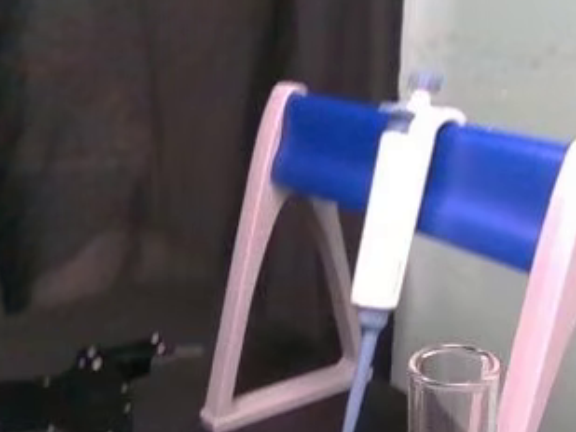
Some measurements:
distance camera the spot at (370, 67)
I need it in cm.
93.8 cm.

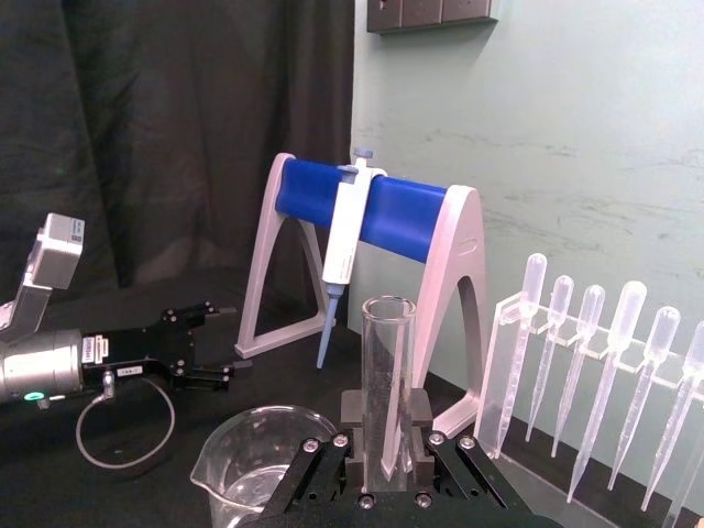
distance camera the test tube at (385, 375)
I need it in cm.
13.4 cm.

